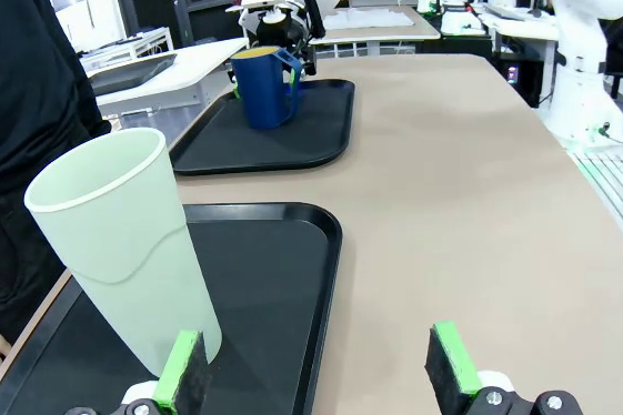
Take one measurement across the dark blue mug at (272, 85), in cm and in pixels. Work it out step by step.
Actual span ≈ 9.6 cm
Edge pixels: (237, 93), (298, 80)
Span in pixels = √((298 − 237)² + (93 − 80)²) = 62 px
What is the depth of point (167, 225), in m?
0.20
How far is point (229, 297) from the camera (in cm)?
32.6
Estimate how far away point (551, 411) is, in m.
0.08
